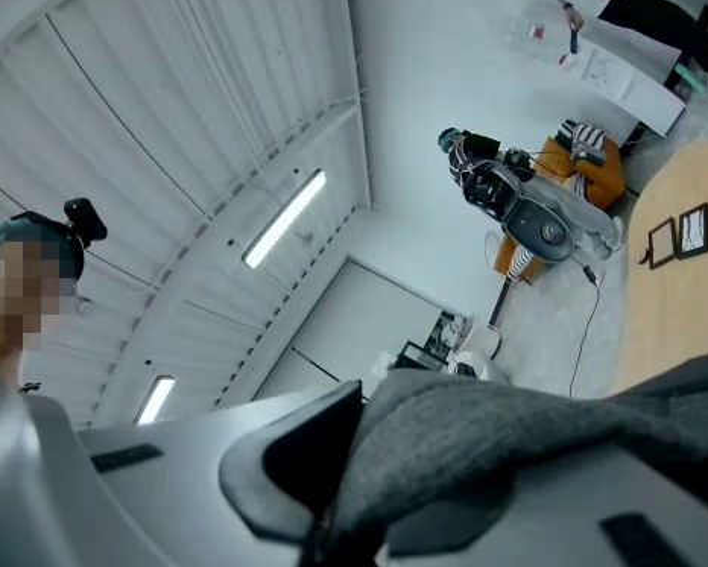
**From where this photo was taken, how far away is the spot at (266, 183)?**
170.6 centimeters.

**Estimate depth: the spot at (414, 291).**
325.8 centimeters.

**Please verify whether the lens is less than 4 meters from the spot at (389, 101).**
Yes.

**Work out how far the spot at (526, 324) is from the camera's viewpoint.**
192.0 centimeters.

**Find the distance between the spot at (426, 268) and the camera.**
328.0 centimeters.

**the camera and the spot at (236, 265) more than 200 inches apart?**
No.

